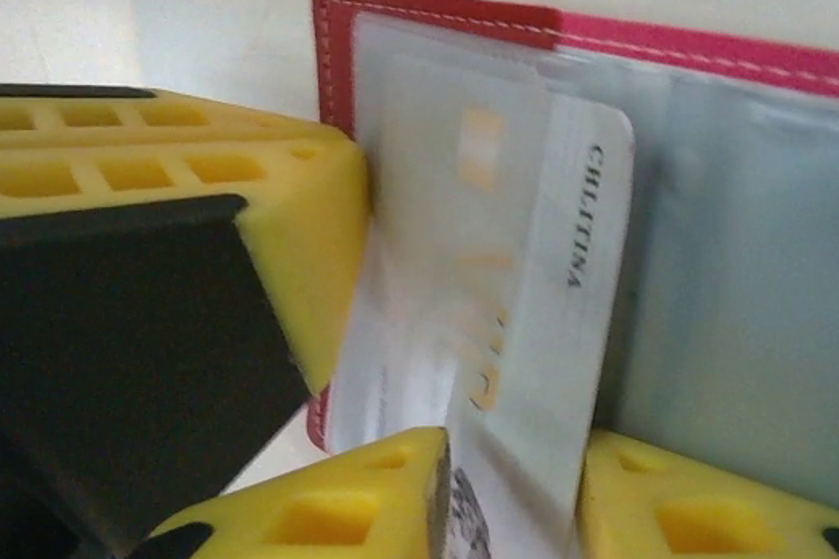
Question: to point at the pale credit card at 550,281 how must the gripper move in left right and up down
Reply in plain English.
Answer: That's 0.4 cm to the right and 2.9 cm up.

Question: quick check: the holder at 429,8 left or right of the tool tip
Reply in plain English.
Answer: left

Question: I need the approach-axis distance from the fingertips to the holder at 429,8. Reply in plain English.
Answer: Looks like 3.9 cm.

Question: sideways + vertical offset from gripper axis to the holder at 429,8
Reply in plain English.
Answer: In the gripper frame, pointing the fingers straight at the holder at 429,8 calls for a shift of 1.4 cm to the left and 5.9 cm up.

